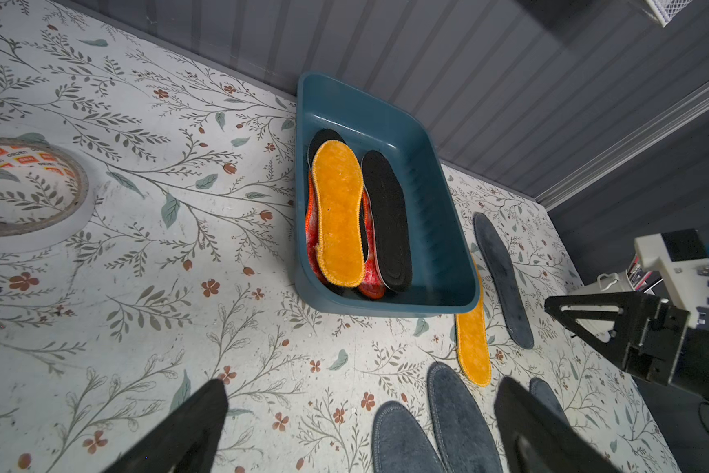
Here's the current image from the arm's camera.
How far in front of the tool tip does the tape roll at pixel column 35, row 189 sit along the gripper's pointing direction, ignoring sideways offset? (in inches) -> 6.6
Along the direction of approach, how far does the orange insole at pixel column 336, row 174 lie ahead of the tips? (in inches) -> 12.3
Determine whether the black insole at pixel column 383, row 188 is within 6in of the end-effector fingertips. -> no
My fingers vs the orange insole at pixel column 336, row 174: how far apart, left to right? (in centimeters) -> 3.1 to the left
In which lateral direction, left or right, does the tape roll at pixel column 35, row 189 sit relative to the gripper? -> left
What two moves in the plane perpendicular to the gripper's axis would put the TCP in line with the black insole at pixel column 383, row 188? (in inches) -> 1.4 to the right, then 1.7 down
